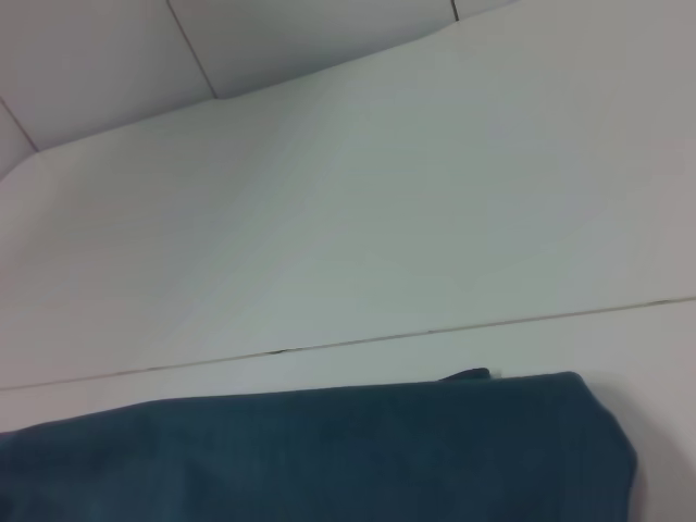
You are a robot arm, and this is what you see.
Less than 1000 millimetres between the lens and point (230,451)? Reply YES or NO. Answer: YES.
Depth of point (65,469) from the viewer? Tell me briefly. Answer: From the lens, point (65,469) is about 456 millimetres away.
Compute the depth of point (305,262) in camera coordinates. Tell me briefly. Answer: The distance from the camera to point (305,262) is 562 millimetres.
